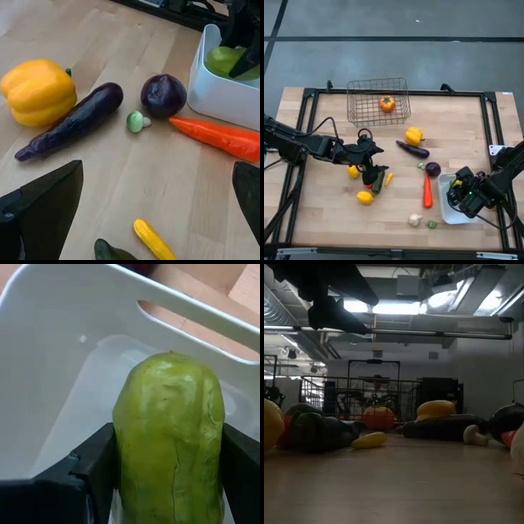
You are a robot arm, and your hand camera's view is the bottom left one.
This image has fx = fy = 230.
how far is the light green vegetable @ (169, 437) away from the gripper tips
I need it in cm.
3.1 centimeters.
